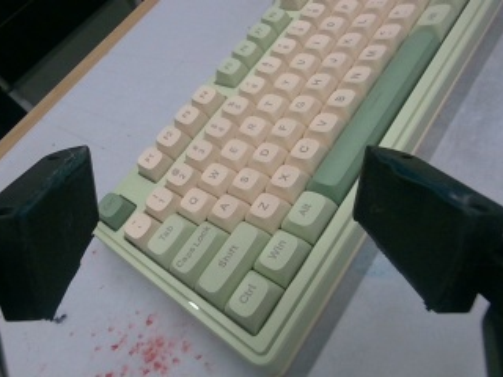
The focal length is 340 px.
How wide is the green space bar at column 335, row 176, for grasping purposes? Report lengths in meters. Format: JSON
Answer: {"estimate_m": 0.017}
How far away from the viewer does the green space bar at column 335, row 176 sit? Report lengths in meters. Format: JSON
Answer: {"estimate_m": 0.161}
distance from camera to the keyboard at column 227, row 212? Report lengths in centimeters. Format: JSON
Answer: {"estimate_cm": 17.3}
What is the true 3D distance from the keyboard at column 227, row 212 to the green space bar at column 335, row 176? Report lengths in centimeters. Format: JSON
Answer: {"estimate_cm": 5.5}
